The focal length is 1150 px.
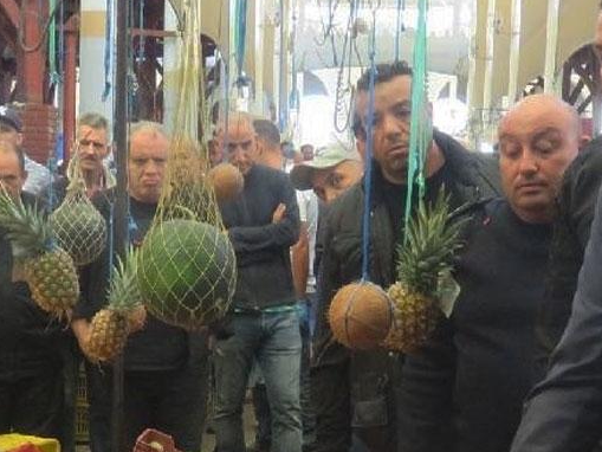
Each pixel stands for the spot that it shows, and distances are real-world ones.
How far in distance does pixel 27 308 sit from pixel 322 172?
1.61 metres

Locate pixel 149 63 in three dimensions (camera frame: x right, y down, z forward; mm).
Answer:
(-1664, -1791, 12828)

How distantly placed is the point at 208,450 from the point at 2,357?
5.28 ft

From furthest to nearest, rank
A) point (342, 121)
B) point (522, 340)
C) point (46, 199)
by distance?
point (342, 121), point (46, 199), point (522, 340)

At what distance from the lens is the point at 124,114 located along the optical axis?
2.66 m

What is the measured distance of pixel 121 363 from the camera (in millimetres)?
2841

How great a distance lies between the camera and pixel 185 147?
273 centimetres

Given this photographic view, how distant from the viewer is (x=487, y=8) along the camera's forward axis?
40.5 ft

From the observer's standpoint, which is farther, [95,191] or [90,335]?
[95,191]

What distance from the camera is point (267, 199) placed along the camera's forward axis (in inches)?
180

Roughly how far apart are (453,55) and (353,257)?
24.5 metres

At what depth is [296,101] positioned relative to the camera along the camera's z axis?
8.20 meters

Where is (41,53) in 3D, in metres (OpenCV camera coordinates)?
(-1.43, -0.95, 6.45)

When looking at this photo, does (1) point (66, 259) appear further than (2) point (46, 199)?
No

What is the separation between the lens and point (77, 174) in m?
3.34

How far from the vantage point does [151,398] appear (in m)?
4.06

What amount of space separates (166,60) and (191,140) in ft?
14.2

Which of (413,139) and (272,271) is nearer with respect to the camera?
(413,139)

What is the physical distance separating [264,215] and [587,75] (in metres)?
6.41

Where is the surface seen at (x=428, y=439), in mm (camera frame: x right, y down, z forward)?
(277, 464, 2492)

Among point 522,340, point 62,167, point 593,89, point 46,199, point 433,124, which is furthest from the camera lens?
point 593,89

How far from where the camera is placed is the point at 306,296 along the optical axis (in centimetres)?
577

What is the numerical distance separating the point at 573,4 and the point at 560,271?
539 cm
